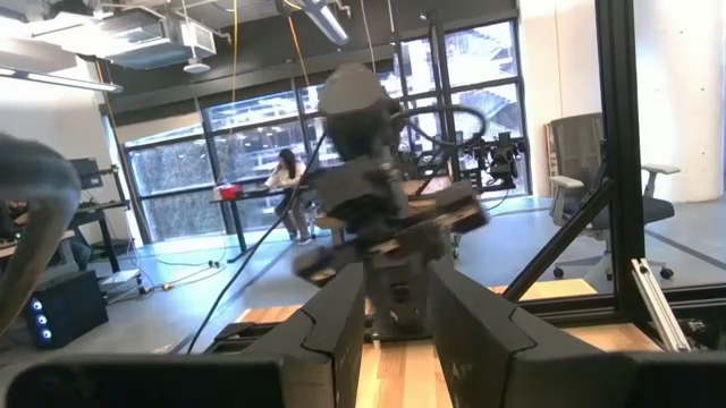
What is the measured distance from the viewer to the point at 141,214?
5.05 meters

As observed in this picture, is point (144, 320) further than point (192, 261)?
No

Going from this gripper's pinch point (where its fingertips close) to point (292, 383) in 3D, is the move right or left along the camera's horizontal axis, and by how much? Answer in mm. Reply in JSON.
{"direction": "left", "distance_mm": 17}

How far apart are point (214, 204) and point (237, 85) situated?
61.43 inches

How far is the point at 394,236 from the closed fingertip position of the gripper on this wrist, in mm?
208

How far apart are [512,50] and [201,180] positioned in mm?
4106

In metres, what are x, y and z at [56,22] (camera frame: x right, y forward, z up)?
(-2.617, 3.079, 1.571)

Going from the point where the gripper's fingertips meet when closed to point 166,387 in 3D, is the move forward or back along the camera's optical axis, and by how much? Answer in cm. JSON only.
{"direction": "back", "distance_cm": 7.4}

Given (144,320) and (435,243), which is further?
(144,320)

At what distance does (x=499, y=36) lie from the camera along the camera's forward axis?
158.13 inches

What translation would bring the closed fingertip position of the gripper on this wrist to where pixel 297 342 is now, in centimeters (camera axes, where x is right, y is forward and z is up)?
(-2.1, -4.9, -0.3)

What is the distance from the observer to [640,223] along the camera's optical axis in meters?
0.55

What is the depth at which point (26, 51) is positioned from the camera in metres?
3.60

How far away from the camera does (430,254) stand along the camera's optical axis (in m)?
0.33

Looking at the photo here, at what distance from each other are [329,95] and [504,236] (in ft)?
12.02

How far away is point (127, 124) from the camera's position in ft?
15.87

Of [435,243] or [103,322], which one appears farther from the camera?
[103,322]

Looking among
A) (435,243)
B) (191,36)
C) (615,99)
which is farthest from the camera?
(191,36)

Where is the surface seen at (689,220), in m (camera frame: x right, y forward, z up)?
(3.021, 3.388, -0.121)

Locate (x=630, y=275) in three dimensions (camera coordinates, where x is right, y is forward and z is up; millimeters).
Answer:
(411, 564, -106)

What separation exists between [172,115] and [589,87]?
16.065ft

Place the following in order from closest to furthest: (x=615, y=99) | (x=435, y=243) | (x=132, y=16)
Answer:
(x=435, y=243), (x=615, y=99), (x=132, y=16)

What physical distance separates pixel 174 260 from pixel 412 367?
476.8 centimetres

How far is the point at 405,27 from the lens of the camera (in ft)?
13.23

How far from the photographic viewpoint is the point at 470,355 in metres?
0.07

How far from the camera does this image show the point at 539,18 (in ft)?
12.46

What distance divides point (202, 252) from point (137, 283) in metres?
0.96
